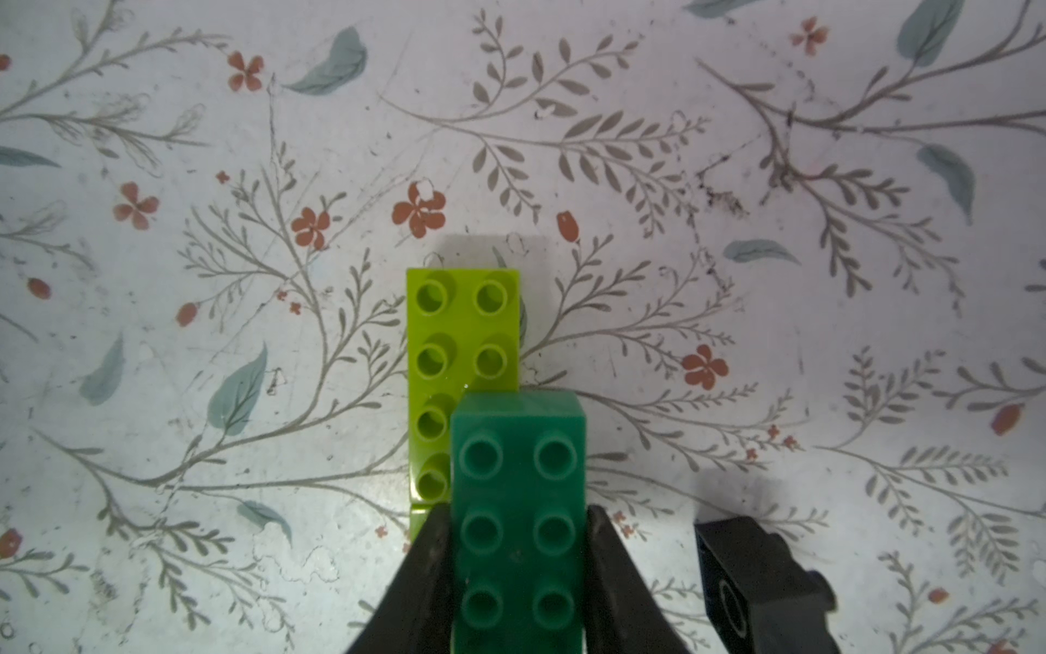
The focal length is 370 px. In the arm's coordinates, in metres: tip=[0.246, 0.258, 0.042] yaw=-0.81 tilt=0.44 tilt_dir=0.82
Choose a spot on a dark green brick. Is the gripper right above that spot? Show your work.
Dark green brick: pixel (518, 470)
Where the gripper would land: (521, 529)
Offset right in the picture ≈ 0.000 m
Offset up in the picture ≈ 0.020 m
Picture right, in the arm's axes = (cos(yaw), sin(yaw)) = (cos(-0.81), sin(-0.81)) = (0.689, -0.724)
Picture up, in the arm's axes = (-sin(yaw), cos(yaw)) = (0.724, 0.689)
Move = offset right × picture right + offset up × picture up = 0.000 × (0.689, -0.724) + 0.020 × (0.724, 0.689) = (0.014, 0.014) m
New position = tip + move = (0.246, 0.258) + (0.014, 0.014) = (0.260, 0.272) m
Distance to move = √(0.014² + 0.014²) = 0.01980 m
Lined up (within 0.02 m)? 0.01980 < 0.02, so yes
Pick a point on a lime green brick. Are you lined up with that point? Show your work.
Lime green brick: pixel (461, 328)
Where the gripper would land: (521, 529)
Offset right in the picture ≈ -0.017 m
Offset up in the picture ≈ 0.048 m
Picture right, in the arm's axes = (cos(yaw), sin(yaw)) = (cos(-0.81), sin(-0.81)) = (0.689, -0.724)
Picture up, in the arm's axes = (-sin(yaw), cos(yaw)) = (0.724, 0.689)
Move = offset right × picture right + offset up × picture up = -0.017 × (0.689, -0.724) + 0.048 × (0.724, 0.689) = (0.023, 0.045) m
New position = tip + move = (0.246, 0.258) + (0.023, 0.045) = (0.269, 0.303) m
Distance to move = √(0.023² + 0.045²) = 0.051 m
Lined up (within 0.02 m)? 0.051 ≥ 0.02, so no
